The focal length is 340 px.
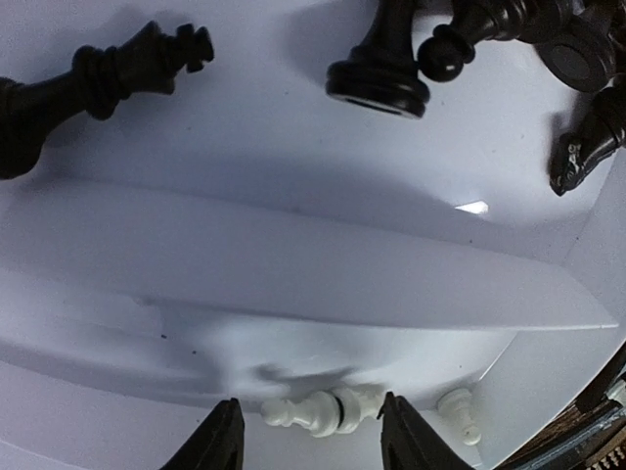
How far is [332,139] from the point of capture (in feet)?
0.206

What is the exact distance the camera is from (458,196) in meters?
0.073

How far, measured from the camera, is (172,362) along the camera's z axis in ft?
0.296

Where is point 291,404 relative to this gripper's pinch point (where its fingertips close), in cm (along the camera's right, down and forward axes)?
(-0.7, 0.2, 1.0)

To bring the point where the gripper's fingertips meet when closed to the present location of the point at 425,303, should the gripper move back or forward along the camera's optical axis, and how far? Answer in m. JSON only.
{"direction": "back", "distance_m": 0.033}

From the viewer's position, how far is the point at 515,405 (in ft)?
0.326

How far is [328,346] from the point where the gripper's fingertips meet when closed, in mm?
23

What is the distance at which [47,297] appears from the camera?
0.240ft

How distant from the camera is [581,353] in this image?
0.079 meters

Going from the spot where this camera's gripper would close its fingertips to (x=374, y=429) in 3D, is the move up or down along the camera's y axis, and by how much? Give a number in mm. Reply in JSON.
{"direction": "down", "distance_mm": 20}

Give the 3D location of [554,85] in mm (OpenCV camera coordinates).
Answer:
(60, -37, 60)

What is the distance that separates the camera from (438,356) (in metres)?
0.105

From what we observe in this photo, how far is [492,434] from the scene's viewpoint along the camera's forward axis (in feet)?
0.347

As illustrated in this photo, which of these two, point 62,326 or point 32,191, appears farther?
point 62,326

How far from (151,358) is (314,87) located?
0.085 meters

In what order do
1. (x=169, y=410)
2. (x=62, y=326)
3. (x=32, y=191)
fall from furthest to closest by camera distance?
1. (x=169, y=410)
2. (x=62, y=326)
3. (x=32, y=191)

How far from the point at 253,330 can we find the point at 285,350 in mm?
12

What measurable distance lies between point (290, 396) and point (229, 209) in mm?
72

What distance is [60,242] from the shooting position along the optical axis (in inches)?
1.91

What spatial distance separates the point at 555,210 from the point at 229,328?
3.89 inches

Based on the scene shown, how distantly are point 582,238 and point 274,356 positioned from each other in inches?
4.27

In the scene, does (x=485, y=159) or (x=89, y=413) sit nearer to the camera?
(x=485, y=159)

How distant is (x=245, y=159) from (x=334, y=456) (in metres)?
0.104

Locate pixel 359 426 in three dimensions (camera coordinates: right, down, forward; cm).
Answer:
(2.1, 7.2, 11.3)

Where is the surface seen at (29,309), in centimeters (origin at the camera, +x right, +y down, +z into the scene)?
(-8.2, 2.2, 7.5)

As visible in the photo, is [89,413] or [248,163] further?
[89,413]

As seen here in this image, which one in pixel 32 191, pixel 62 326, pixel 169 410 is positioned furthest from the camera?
pixel 169 410
